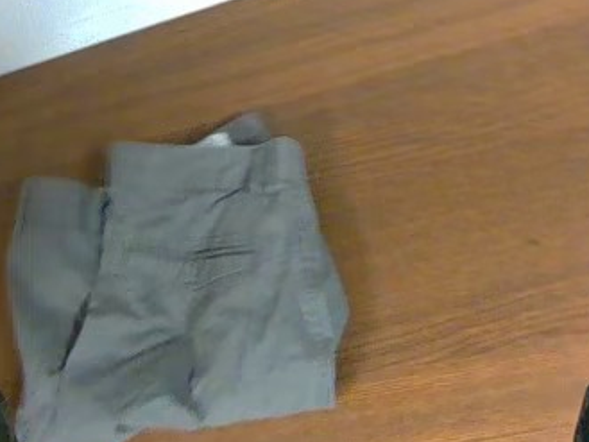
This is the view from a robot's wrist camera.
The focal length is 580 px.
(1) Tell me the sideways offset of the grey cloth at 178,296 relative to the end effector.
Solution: Left by 10.4cm
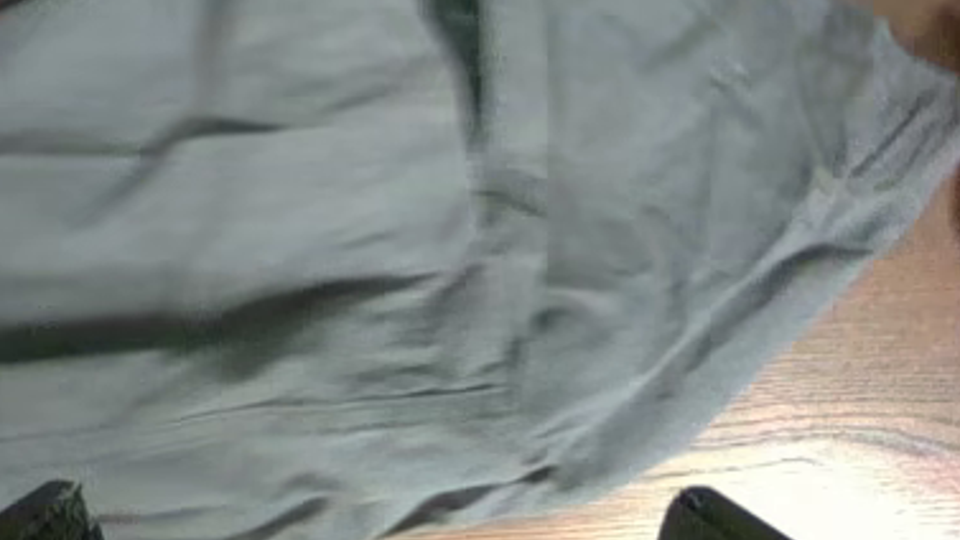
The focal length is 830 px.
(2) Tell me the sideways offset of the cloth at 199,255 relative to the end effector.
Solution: Left by 6.7cm
